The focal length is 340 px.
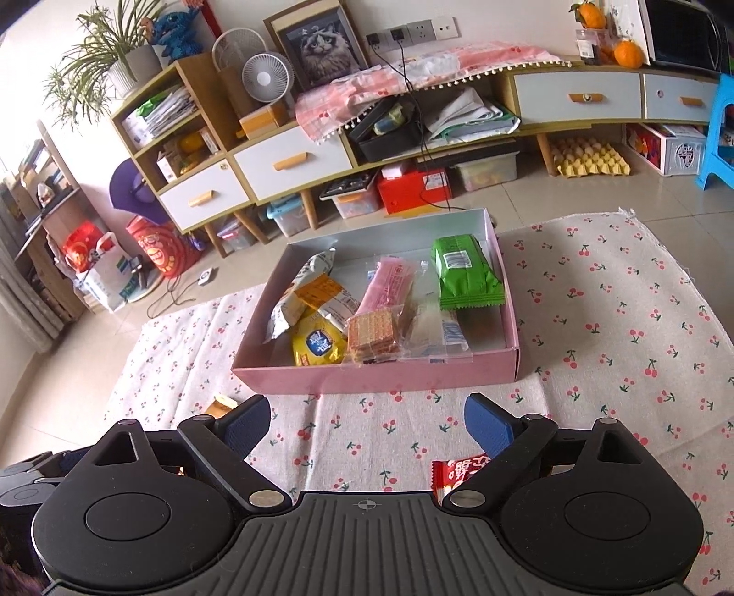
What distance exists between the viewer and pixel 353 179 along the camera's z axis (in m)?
1.07

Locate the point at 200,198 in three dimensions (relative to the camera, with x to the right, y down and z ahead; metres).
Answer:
(-0.614, -0.431, 1.092)

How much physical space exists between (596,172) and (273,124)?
106.9 cm

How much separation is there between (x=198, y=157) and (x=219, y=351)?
3.466ft

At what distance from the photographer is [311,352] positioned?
1.022 ft

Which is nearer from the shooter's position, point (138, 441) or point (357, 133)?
point (138, 441)

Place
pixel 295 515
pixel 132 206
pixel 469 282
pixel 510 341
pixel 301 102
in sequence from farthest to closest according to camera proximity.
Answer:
pixel 132 206 > pixel 301 102 > pixel 469 282 > pixel 510 341 > pixel 295 515

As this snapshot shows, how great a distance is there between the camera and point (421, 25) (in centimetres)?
84.1

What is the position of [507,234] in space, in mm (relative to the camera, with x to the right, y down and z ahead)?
(162, -96, 370)

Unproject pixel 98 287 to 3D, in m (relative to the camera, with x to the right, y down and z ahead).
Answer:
(-1.417, -0.153, 1.387)

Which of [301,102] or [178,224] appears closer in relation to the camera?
[301,102]

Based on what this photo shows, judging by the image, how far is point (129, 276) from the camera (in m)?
1.49

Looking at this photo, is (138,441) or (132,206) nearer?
(138,441)

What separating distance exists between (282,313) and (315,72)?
1077 mm

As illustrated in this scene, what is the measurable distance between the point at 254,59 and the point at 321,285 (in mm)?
991

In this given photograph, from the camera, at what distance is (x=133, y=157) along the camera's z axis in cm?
95.8

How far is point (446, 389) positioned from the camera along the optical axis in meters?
0.27

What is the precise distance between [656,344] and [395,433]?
237 mm

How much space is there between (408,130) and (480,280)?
2.672 feet

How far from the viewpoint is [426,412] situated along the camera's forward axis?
26.2 cm

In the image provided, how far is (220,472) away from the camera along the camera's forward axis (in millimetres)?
64

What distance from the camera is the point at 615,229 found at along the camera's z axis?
1.003 ft

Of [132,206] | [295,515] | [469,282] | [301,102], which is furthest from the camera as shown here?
[132,206]
